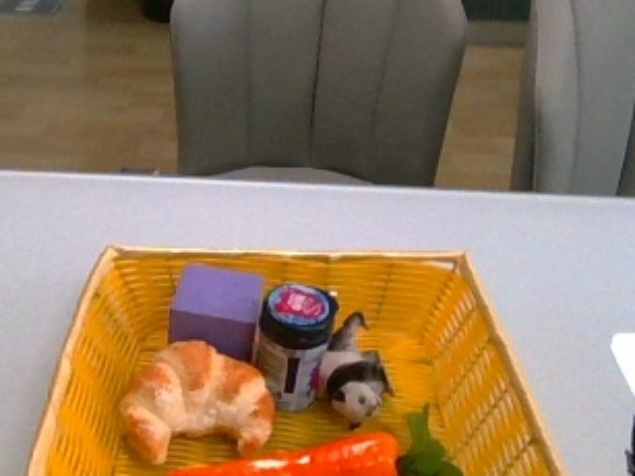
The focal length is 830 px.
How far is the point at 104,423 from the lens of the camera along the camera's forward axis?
502 millimetres

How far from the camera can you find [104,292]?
561 millimetres

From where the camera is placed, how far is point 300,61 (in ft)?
3.824

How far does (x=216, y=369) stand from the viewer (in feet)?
1.695

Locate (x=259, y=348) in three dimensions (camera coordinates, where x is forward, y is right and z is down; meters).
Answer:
(0.531, -0.038, 0.071)

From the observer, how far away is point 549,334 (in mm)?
671

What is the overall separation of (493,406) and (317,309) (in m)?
0.123

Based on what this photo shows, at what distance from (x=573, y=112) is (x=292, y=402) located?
2.189 ft

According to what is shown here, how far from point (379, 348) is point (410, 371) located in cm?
3.0

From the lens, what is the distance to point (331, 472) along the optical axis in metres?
0.477

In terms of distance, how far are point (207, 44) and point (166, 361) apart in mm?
694

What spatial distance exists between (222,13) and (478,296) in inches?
26.27

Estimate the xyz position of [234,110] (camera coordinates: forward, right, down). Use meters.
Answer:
(1.200, -0.122, -0.186)

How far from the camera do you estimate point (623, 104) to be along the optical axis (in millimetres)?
1109

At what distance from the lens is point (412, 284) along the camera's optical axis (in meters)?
0.623

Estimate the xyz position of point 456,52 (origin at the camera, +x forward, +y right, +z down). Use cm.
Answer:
(109.0, 17.6, -23.9)

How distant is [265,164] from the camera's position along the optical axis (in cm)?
126.0

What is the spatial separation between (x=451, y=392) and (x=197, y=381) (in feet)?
0.575
